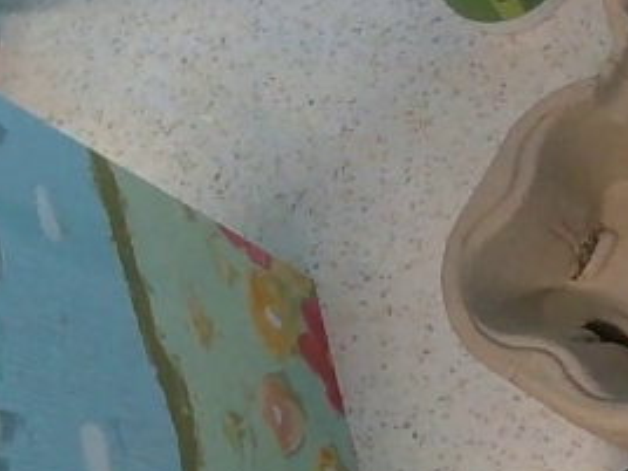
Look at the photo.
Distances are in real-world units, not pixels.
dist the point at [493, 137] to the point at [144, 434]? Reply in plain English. It comes to 22 cm.
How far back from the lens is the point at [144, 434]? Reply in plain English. 26 cm or so.
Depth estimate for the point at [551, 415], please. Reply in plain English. Looks like 35 cm.
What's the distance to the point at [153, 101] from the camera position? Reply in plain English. I'd estimate 54 cm.
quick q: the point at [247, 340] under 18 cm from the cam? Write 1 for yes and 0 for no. 0
